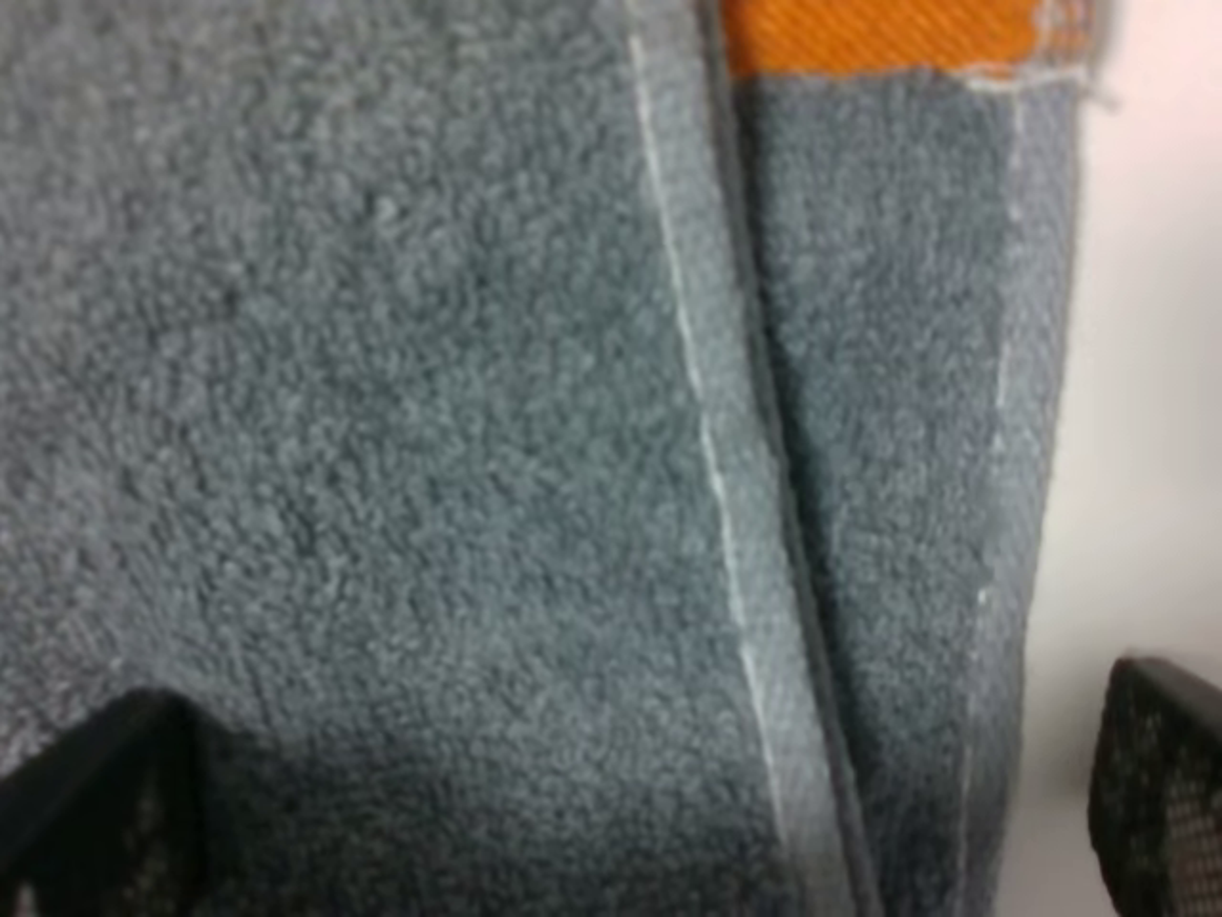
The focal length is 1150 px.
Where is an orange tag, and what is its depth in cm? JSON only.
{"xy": [879, 33], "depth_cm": 10.5}
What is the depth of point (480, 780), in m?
0.119
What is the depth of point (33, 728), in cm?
11.9
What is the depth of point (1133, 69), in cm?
10.2
